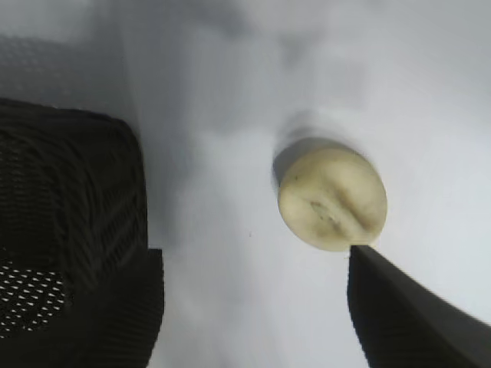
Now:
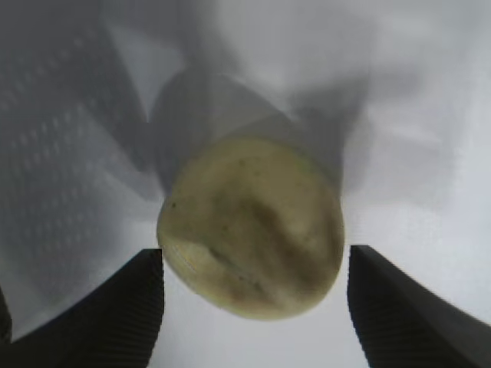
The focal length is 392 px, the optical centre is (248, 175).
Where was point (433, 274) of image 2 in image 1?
[448, 234]
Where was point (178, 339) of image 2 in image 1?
[256, 269]
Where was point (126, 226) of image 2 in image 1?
[236, 181]
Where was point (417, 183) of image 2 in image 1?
[443, 168]
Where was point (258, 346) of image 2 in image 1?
[315, 279]
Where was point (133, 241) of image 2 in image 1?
[239, 192]
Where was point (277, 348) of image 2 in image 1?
[328, 282]
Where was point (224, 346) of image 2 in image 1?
[289, 278]
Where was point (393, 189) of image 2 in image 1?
[426, 171]
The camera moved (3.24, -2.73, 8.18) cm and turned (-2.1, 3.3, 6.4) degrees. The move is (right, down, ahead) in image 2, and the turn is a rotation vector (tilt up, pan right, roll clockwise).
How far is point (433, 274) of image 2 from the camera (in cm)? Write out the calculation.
Match in image 1: (448, 234)
Lens distortion: small
Without the rotation = (448, 234) rotated by (2.1, -3.3, -6.4) degrees = (424, 197)
Parallax in y = 197 - 274 = -77 px
Pixels from centre = 197 - 175 = 22 px
Depth = (focal length * move down - pixels from centre * move ahead) / parallax = (392 * (-2.73) - 22 * 8.18) / (-77) = (-1070.16 - 179.96) / (-77) = -1250.12 / (-77) = 16.2 cm
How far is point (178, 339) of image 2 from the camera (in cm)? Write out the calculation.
Match in image 1: (256, 269)
Lens distortion: small
Without the rotation = (256, 269) rotated by (2.1, -3.3, -6.4) degrees = (243, 254)
Parallax in y = 254 - 339 = -85 px
Pixels from centre = 254 - 175 = 79 px
Depth = (focal length * move down - pixels from centre * move ahead) / parallax = (392 * (-2.73) - 79 * 8.18) / (-85) = (-1070.16 - 646.22) / (-85) = -1716.38 / (-85) = 20.2 cm
